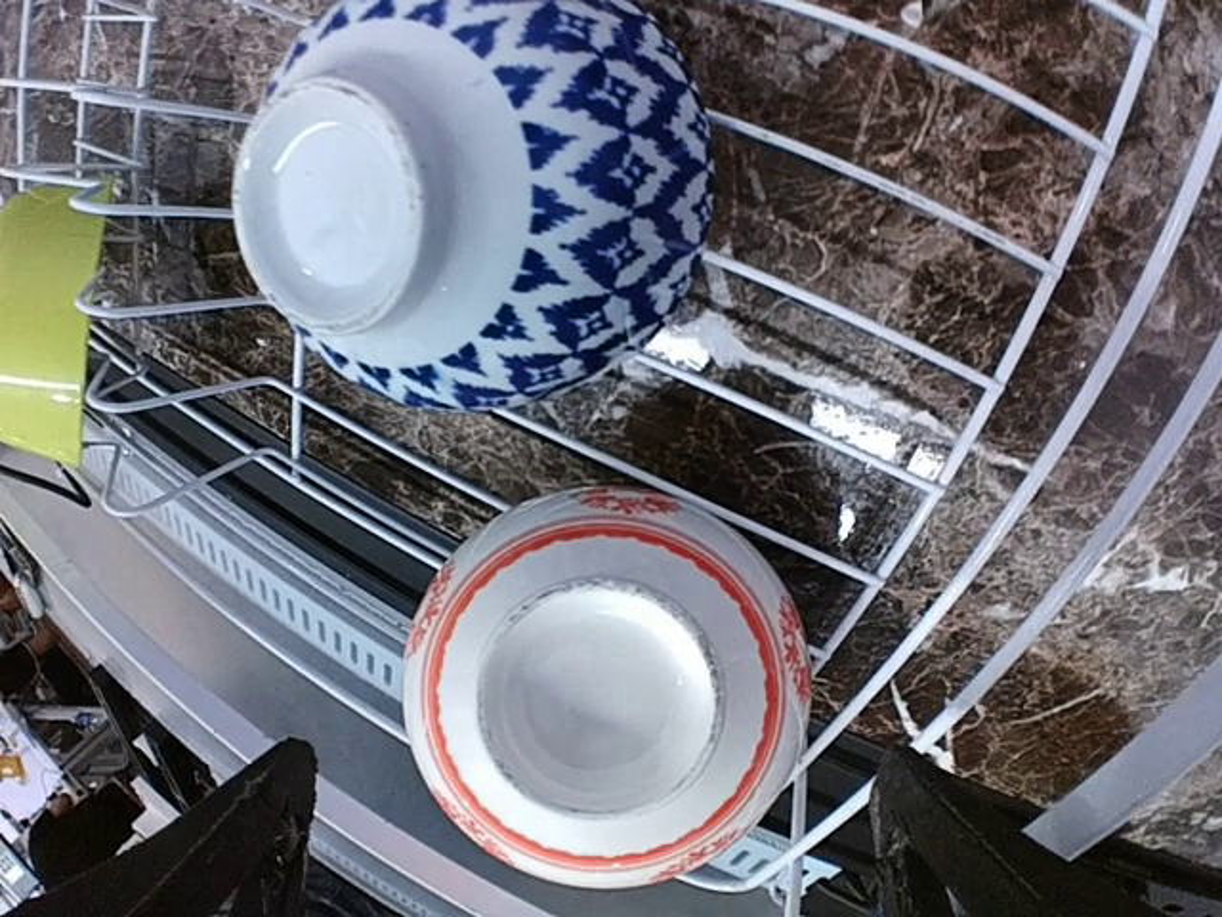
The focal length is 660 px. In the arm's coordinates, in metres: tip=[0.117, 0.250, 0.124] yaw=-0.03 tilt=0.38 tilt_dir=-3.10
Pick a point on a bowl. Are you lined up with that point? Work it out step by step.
Bowl: pixel (608, 679)
Going straight down, the gripper lands at: (659, 659)
Offset right in the picture ≈ -0.008 m
Offset up in the picture ≈ -0.003 m
Picture right, in the arm's axes = (cos(yaw), sin(yaw)) = (cos(-0.03), sin(-0.03)) = (1.000, -0.030)
Picture up, in the arm's axes = (-sin(yaw), cos(yaw)) = (0.030, 1.000)
Move = offset right · picture right + offset up · picture up = -0.008 · (1.000, -0.030) + (-0.003) · (0.030, 1.000) = (-0.008, -0.003) m
New position = tip + move = (0.117, 0.250) + (-0.008, -0.003) = (0.109, 0.247) m
Length of the move = √((-0.008)² + (-0.003)²) = 0.009 m
Lined up (within 0.02 m)? 0.009 < 0.02, so yes
